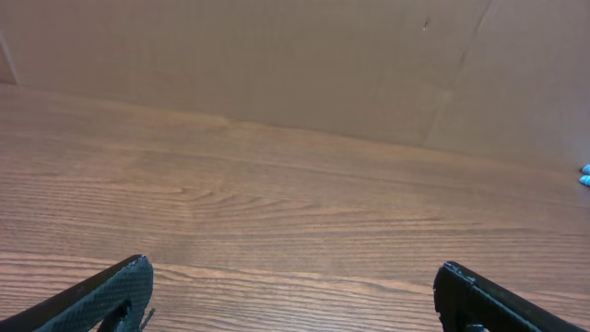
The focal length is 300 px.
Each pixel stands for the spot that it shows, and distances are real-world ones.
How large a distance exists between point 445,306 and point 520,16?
649mm

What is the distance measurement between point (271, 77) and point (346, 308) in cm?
41.9

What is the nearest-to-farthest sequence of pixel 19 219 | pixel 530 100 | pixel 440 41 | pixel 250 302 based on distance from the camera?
1. pixel 250 302
2. pixel 19 219
3. pixel 440 41
4. pixel 530 100

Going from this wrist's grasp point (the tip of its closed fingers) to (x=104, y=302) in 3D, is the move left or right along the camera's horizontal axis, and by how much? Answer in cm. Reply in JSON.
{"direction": "left", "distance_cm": 4.6}

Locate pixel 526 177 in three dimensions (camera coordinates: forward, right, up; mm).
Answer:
(643, 500, -23)

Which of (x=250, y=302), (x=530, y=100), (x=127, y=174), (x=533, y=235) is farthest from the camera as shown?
(x=530, y=100)

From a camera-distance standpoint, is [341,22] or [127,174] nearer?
[127,174]

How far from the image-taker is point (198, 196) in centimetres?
37.8

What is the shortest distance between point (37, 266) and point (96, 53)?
1.314 feet

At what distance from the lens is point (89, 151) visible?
0.41m

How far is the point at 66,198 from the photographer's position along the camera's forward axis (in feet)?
1.08

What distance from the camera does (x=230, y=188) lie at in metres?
0.40

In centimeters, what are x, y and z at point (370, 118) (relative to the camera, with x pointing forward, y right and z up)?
(62.2, 15.3, 10.1)

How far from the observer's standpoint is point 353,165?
1.747ft

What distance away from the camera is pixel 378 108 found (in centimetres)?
61.1

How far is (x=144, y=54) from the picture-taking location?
0.52 metres

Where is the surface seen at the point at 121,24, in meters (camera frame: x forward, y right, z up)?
(0.489, -0.289, 0.235)

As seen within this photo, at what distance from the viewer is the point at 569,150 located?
2.322ft

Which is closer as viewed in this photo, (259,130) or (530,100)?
(259,130)

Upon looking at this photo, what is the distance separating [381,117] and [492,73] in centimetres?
23.1

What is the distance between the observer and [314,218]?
0.39m

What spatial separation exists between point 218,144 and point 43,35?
33.8 centimetres

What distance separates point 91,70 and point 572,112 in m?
0.98

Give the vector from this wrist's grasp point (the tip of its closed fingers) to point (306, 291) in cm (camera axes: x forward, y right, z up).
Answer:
(19.5, 1.1, -8.7)

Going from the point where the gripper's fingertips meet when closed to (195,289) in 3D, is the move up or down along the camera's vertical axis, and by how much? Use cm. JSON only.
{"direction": "down", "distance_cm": 7.6}

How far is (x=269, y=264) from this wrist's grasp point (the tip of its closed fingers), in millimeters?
226

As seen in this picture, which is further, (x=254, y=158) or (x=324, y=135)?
(x=324, y=135)
